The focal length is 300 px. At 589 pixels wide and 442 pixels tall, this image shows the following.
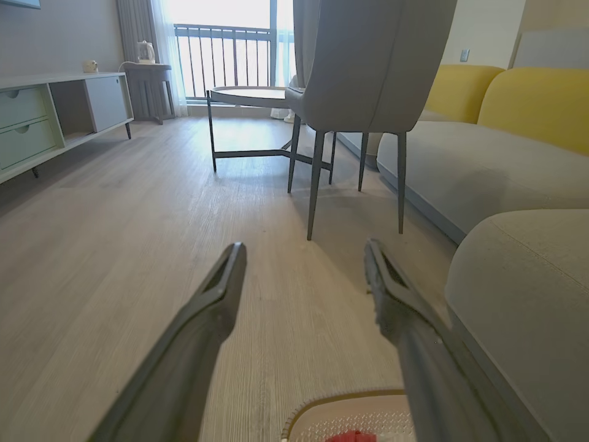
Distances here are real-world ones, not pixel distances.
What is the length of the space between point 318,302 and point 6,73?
2269 mm

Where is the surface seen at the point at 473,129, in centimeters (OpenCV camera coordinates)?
(84.4, -43.5, 134.4)

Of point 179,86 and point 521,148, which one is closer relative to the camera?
point 521,148

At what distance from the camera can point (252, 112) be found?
11.326 ft

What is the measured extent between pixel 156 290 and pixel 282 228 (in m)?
0.509

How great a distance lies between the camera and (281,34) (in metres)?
3.343

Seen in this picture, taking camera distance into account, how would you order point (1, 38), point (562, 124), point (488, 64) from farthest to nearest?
point (488, 64)
point (1, 38)
point (562, 124)

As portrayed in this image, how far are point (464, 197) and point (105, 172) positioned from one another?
1.890 meters

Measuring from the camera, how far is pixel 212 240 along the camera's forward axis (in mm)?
1147

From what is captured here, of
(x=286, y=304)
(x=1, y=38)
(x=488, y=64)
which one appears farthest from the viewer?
(x=488, y=64)

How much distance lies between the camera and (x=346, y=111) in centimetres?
94.9

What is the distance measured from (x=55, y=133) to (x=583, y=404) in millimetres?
2145

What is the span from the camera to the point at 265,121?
3.296 meters

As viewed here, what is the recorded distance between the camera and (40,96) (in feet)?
4.803

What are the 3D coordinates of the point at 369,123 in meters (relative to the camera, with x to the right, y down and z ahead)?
(0.250, -0.328, 0.983)

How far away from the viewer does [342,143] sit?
7.809 ft

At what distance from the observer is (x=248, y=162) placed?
6.543 ft

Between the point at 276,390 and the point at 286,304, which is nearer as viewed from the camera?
the point at 276,390

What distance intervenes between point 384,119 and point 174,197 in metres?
1.051

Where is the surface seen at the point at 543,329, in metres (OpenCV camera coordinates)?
(0.392, 0.172, 0.443)

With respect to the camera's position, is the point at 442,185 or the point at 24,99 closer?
the point at 442,185

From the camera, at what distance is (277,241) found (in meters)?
1.145

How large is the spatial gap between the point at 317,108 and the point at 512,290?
74.6cm
